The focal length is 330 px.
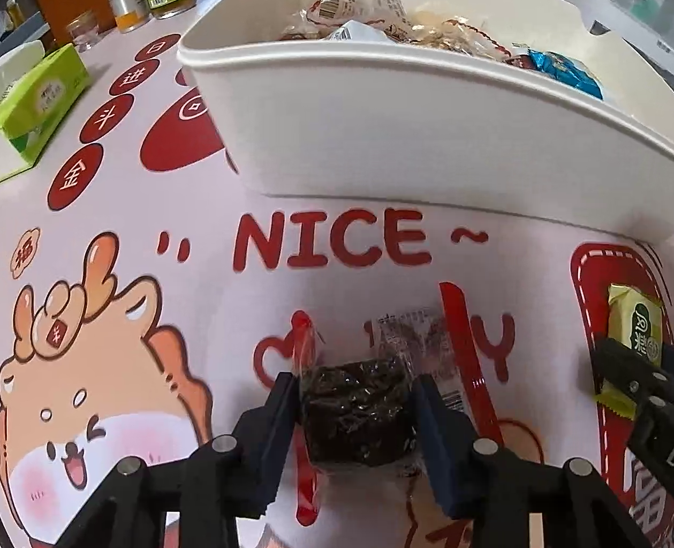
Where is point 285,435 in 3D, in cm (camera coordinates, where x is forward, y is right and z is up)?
(8.7, -1.5, -4.7)

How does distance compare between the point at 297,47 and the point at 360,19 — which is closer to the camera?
the point at 297,47

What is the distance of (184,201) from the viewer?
0.164 metres

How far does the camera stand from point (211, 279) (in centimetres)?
14.5

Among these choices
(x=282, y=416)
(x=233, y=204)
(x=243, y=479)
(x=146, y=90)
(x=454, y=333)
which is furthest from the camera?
(x=146, y=90)

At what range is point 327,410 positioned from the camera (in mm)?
96

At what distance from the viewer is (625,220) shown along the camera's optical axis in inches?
5.48

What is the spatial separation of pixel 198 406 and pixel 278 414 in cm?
5.6

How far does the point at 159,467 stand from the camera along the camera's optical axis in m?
0.063

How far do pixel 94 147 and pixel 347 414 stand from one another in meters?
0.262

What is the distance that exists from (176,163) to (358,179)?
0.116m

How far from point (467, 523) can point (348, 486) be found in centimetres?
5.4

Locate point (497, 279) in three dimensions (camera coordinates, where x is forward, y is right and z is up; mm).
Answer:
(145, 77, -2)

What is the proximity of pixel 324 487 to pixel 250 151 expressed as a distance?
0.139 metres

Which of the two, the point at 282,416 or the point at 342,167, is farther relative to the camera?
the point at 342,167

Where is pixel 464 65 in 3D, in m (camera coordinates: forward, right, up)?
(0.081, 0.038, 0.065)

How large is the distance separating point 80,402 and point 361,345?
14.3 cm

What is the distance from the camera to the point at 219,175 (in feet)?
0.561

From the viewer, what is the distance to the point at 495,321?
0.136 metres

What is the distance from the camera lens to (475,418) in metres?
0.118

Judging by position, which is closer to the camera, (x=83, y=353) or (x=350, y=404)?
(x=350, y=404)

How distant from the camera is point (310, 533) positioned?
0.326ft

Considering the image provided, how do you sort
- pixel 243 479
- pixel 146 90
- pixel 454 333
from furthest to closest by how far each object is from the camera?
pixel 146 90
pixel 454 333
pixel 243 479
